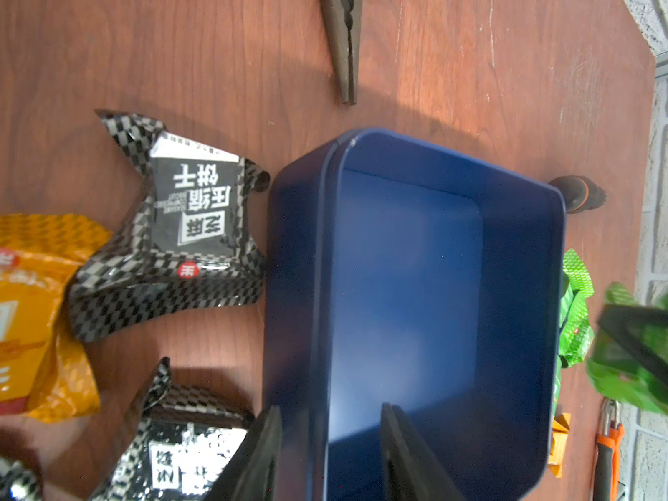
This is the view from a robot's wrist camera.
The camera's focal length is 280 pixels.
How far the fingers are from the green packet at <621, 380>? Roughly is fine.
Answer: It's 21 cm.
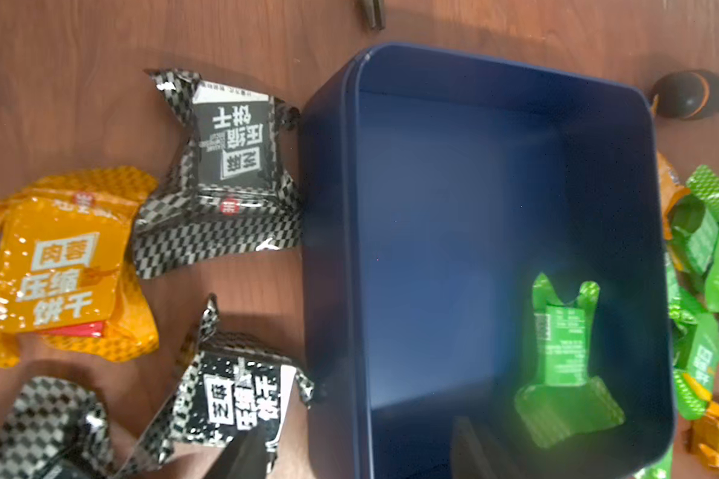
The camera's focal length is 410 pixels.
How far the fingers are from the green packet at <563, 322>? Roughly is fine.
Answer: It's 18 cm.
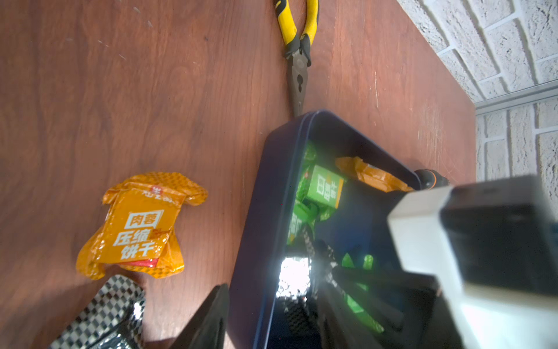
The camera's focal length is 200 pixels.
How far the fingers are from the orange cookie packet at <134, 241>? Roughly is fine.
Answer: It's 8 cm.
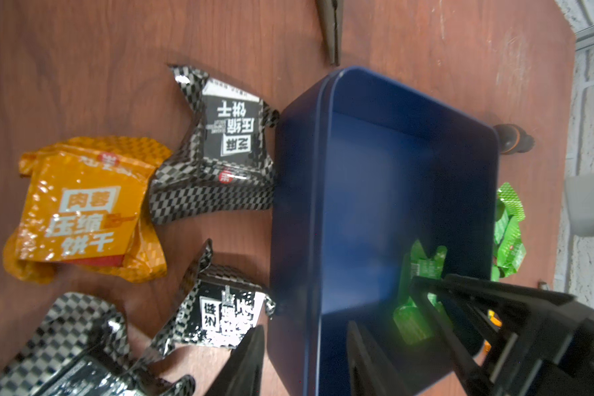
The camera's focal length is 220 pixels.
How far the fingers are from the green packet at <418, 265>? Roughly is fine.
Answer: It's 16 cm.
